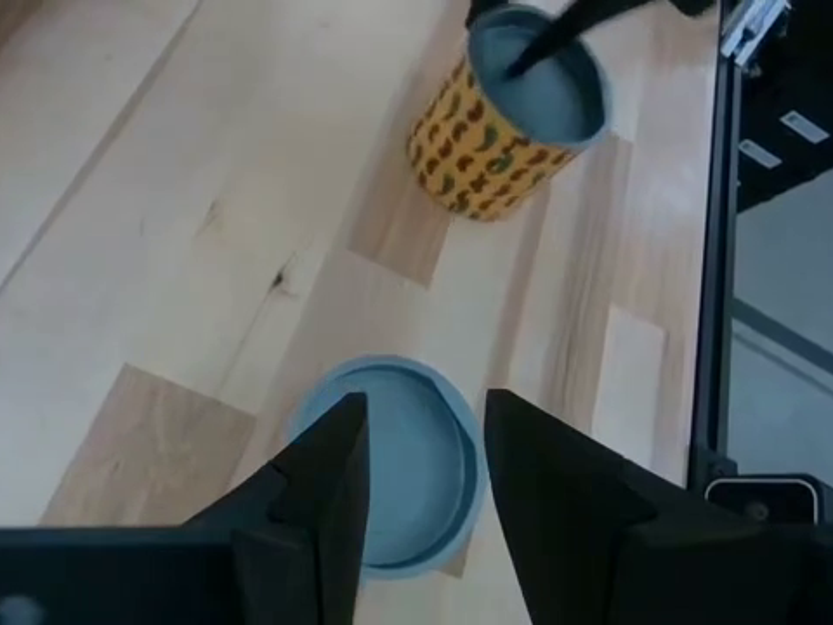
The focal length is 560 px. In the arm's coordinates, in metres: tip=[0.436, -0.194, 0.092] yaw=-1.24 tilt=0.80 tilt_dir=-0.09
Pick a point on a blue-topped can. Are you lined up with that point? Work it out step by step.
Blue-topped can: pixel (396, 455)
Spot straight below the gripper: (298, 466)
Offset right in the picture ≈ 0.025 m
Offset up in the picture ≈ 0.001 m
Picture right, in the arm's axes = (cos(yaw), sin(yaw)) = (cos(-1.24), sin(-1.24)) = (0.325, -0.946)
Picture up, in the arm's axes = (-sin(yaw), cos(yaw)) = (0.946, 0.325)
Move = offset right × picture right + offset up × picture up = 0.025 × (0.325, -0.946) + 0.001 × (0.946, 0.325) = (0.009, -0.023) m
Goal = tip + move = (0.436, -0.194) + (0.009, -0.023) = (0.445, -0.217) m
Distance to move = √(0.009² + (-0.023)²) = 0.025 m
Lined up (within 0.02 m)? 0.025 ≥ 0.02, so no
